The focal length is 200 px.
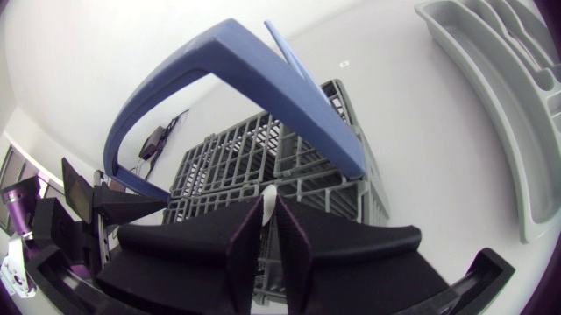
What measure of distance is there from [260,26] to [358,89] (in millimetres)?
420

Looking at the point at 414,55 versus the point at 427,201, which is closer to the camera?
the point at 427,201

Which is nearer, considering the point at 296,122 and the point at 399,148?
the point at 296,122

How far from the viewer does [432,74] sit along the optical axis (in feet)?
0.654

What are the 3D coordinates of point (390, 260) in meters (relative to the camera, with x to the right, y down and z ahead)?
(0.029, 0.028, 0.037)

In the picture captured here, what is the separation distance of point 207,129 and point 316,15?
0.476 metres

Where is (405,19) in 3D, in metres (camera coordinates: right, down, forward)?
(0.276, -0.266, 0.280)

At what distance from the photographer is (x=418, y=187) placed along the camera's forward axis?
0.160 m

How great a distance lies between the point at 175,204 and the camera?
0.184m

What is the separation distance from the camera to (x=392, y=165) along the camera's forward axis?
192 millimetres

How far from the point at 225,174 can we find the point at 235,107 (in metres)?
0.382

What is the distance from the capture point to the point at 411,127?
7.68 inches

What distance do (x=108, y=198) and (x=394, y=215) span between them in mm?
294

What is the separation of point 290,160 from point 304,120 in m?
0.068

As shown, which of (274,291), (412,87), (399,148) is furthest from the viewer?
(412,87)

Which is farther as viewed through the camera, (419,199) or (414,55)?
(414,55)

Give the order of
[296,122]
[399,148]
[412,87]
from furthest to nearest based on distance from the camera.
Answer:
[412,87], [399,148], [296,122]

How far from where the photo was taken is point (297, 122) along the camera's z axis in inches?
2.47

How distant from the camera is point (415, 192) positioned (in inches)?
6.31

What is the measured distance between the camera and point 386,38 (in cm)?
29.2

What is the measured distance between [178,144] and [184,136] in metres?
0.041

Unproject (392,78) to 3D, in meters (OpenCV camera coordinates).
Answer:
(0.178, -0.103, 0.245)

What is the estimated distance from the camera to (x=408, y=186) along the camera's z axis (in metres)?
0.169
